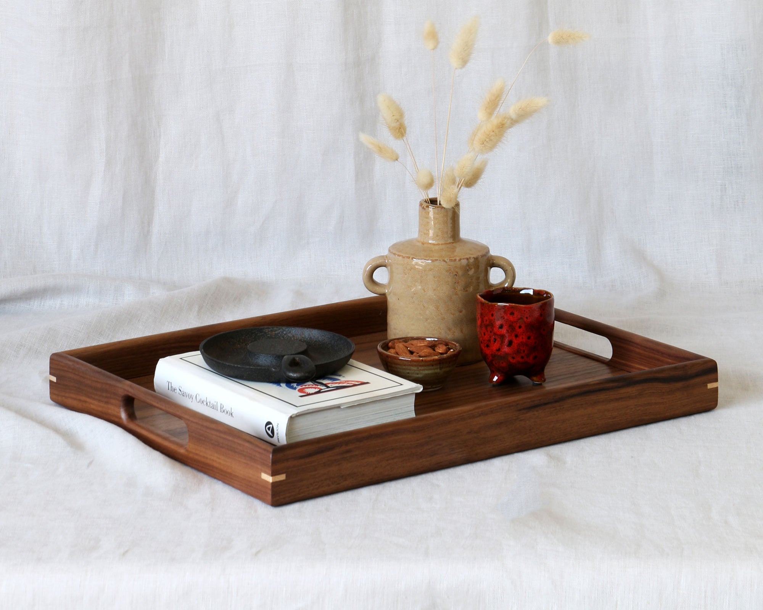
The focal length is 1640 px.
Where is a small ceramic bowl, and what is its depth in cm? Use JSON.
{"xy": [420, 365], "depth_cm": 154.8}
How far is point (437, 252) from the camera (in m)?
1.646
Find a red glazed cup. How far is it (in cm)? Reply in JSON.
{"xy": [515, 331], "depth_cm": 155.0}
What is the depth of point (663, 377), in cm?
155.1
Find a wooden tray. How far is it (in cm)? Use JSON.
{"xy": [393, 443], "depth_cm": 141.3}
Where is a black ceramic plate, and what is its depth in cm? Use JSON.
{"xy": [277, 353], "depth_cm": 148.1}
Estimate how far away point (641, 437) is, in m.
1.526
